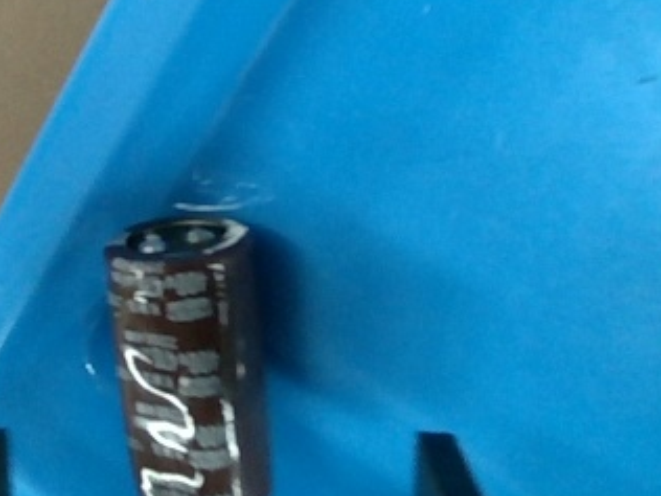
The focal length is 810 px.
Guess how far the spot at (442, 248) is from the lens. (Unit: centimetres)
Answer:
16.6 cm
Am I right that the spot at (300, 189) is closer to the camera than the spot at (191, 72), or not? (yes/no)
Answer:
no
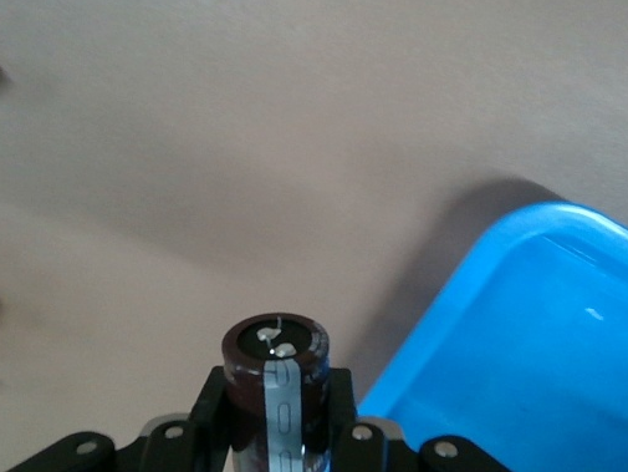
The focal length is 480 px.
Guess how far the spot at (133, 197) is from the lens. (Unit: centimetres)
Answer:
26.2 cm
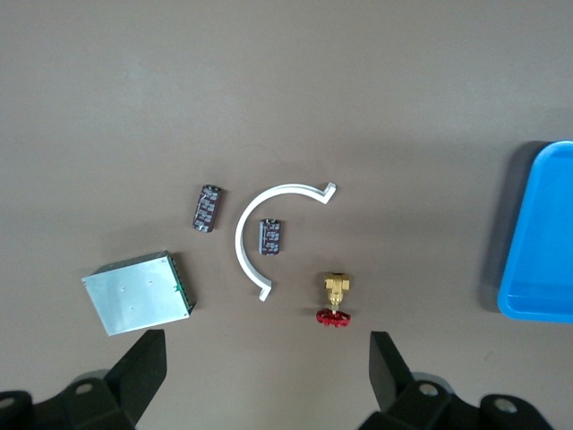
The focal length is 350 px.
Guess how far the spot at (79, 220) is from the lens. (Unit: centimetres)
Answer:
50.5 cm
